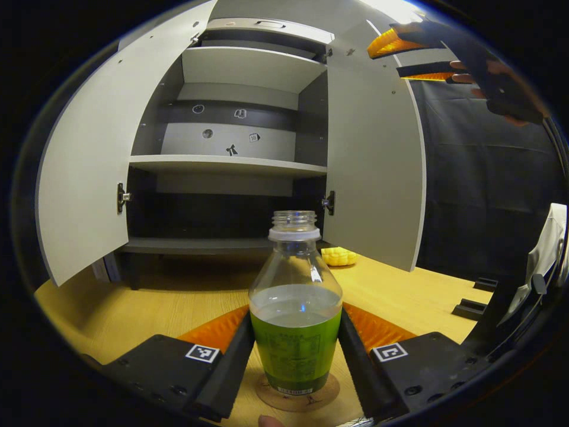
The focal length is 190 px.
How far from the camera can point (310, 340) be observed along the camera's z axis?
3.52 inches

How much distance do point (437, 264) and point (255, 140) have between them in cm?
135.2

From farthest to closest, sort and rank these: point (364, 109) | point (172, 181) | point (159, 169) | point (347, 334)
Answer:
1. point (172, 181)
2. point (159, 169)
3. point (364, 109)
4. point (347, 334)

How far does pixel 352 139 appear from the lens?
1.196 ft

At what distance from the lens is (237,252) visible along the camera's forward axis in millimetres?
388

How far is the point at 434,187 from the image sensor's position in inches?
36.81

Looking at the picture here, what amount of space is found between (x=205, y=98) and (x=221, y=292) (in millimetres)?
741

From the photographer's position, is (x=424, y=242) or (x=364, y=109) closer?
(x=364, y=109)

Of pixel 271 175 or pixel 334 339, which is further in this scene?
pixel 271 175

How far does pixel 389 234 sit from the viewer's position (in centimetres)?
28.3

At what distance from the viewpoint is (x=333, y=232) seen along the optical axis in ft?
1.41

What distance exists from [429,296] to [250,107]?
0.92 m

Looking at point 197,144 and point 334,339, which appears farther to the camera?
point 197,144

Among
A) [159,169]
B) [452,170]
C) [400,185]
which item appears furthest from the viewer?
[452,170]

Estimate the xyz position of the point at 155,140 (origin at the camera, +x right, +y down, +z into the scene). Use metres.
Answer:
(-0.400, -0.254, 0.444)

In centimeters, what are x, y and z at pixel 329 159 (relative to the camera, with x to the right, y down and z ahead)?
(11.2, -15.3, 44.8)

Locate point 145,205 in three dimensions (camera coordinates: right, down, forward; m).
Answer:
(-0.400, -0.028, 0.437)

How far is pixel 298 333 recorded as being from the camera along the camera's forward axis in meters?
0.09

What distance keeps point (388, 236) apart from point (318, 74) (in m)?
0.66

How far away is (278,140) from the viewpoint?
66.9cm

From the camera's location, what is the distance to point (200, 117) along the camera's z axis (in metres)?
0.56

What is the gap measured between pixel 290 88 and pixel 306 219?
31.04 inches

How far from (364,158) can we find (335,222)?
17.5cm
